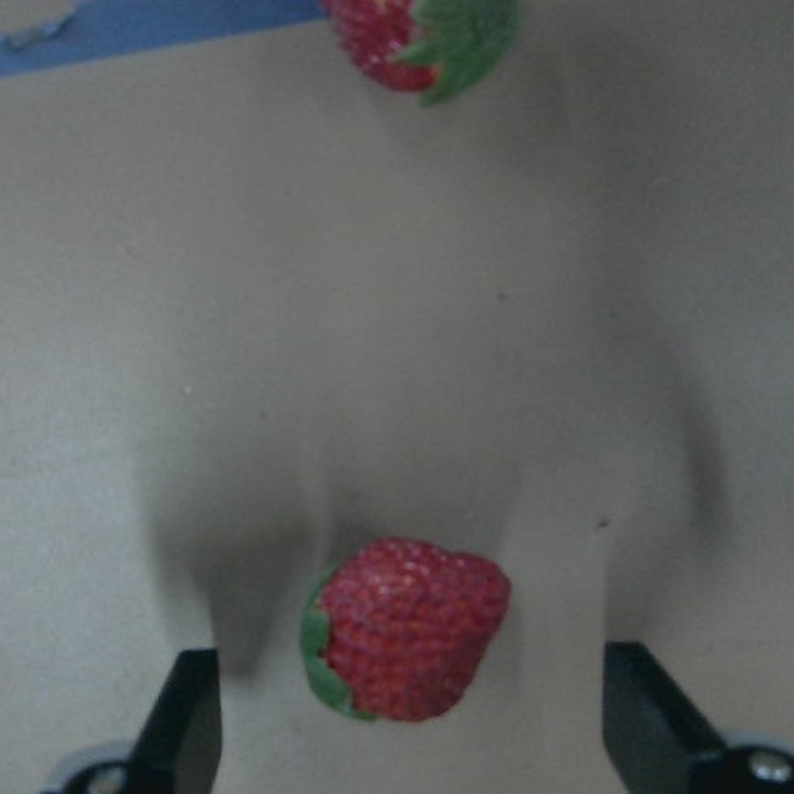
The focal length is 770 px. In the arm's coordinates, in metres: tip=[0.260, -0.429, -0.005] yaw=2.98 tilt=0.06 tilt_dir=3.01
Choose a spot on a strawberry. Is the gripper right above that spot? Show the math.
Strawberry: at (401, 621)
Where the gripper would land: (408, 675)
Offset right in the picture ≈ -0.005 m
Offset up in the picture ≈ 0.024 m
Picture right, in the arm's axes = (cos(yaw), sin(yaw)) = (cos(2.98), sin(2.98)) = (-0.987, 0.161)
Picture up, in the arm's axes = (-sin(yaw), cos(yaw)) = (-0.161, -0.987)
Move = offset right · picture right + offset up · picture up = -0.005 · (-0.987, 0.161) + 0.024 · (-0.161, -0.987) = (0.001, -0.024) m
New position = tip + move = (0.260, -0.429) + (0.001, -0.024) = (0.261, -0.453) m
Distance to move = √(0.001² + (-0.024)²) = 0.024 m
Lined up (within 0.02 m)? 0.024 ≥ 0.02, so no
